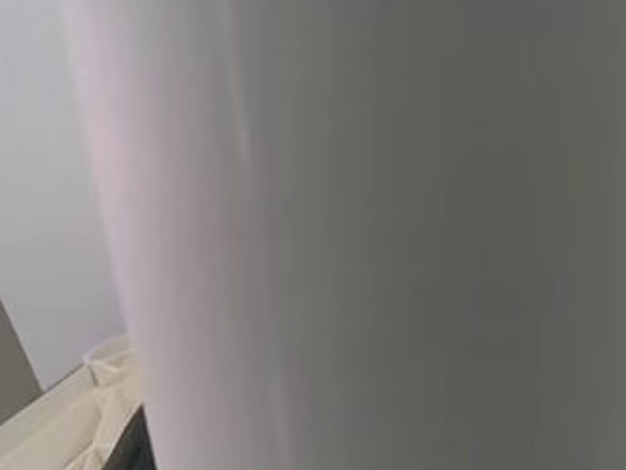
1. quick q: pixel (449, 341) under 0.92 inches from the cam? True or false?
False.
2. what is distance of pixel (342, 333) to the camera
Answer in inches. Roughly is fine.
2
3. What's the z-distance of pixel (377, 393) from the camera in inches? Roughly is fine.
2
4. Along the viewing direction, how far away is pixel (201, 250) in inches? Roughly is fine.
2
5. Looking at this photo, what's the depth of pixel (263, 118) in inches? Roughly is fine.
2
